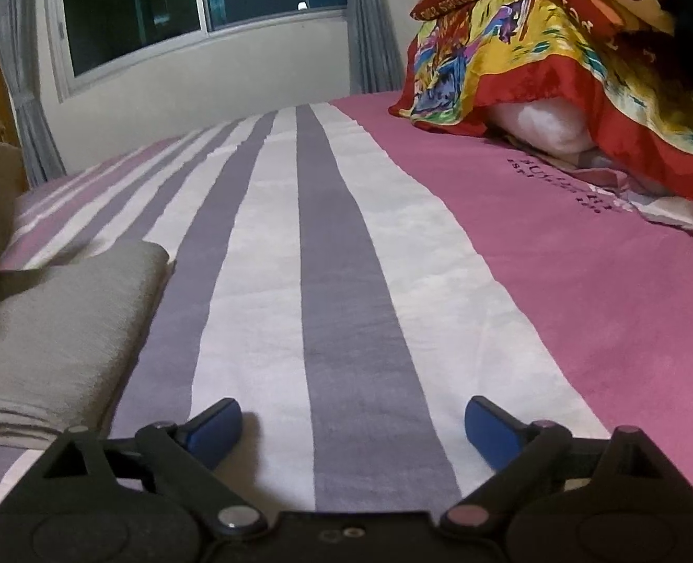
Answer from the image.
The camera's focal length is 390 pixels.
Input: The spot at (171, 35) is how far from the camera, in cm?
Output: It's about 153.7 cm away.
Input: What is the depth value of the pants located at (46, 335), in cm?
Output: 20.7 cm or so.
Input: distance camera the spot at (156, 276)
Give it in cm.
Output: It's 24.6 cm away.
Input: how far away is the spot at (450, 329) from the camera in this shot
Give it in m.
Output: Looks like 0.174 m.
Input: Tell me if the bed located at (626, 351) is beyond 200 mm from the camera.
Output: No
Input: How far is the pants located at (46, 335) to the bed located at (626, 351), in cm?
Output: About 34.8 cm, straight-line.
